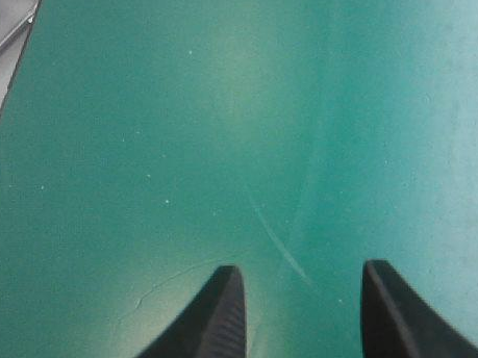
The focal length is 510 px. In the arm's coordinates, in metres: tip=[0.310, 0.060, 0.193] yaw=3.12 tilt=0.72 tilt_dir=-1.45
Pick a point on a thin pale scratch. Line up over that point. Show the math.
Thin pale scratch: pixel (278, 241)
Spot straight below the gripper: (337, 326)
Offset right in the picture ≈ -0.027 m
Offset up in the picture ≈ 0.041 m
Picture right, in the arm's axes = (cos(yaw), sin(yaw)) = (cos(3.12), sin(3.12)) = (-1.000, 0.022)
Picture up, in the arm's axes = (-sin(yaw), cos(yaw)) = (-0.022, -1.000)
Move = offset right × picture right + offset up × picture up = -0.027 × (-1.000, 0.022) + 0.041 × (-0.022, -1.000) = (0.026, -0.042) m
New position = tip + move = (0.310, 0.060) + (0.026, -0.042) = (0.336, 0.018) m
Length of the move = √(0.026² + (-0.042)²) = 0.049 m
Lined up before moving (within 0.02 m)? 0.049 ≥ 0.02, so no
